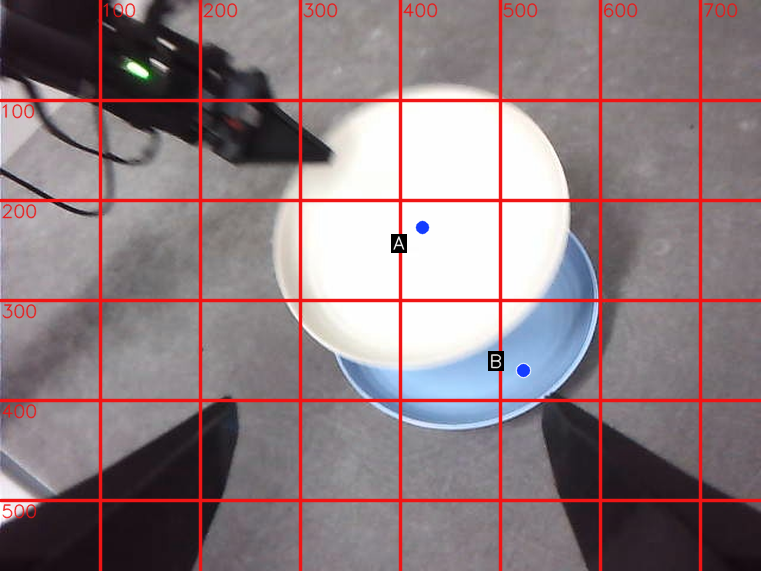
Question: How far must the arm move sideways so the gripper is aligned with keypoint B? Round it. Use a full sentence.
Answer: The side-to-side move that centers the gripper on keypoint B is 9 centimeters right.

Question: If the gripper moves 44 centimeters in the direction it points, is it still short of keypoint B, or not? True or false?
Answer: False.

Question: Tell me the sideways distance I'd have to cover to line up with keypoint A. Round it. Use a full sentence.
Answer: The left/right displacement of keypoint A relative to the tool tip is 2 centimeters right.

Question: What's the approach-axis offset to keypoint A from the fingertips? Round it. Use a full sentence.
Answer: The approach-axis offset between the TCP and keypoint A is 25 centimeters.

